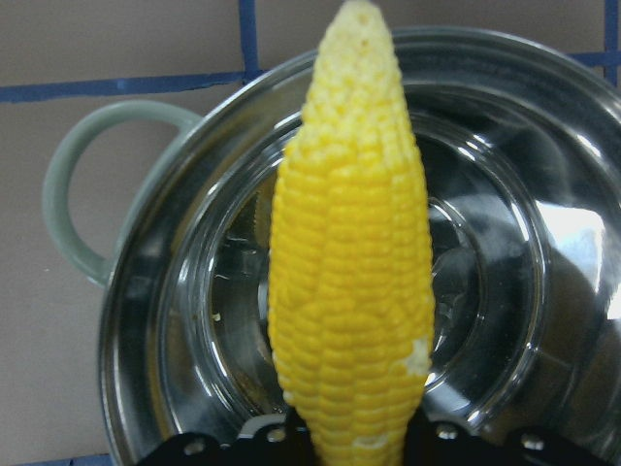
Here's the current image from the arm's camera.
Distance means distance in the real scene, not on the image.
Find the distance between the spot at pixel (107, 409) and the spot at pixel (595, 267). No need to be exact. 23 centimeters
Find the distance between the spot at pixel (213, 329) and the spot at pixel (305, 362). No need to be exact. 12 centimeters
Find the distance between the spot at pixel (55, 37) and the spot at pixel (260, 37). No need to be exact. 12 centimeters
Is the spot at pixel (260, 37) more than 10 centimeters from where the picture was taken? yes
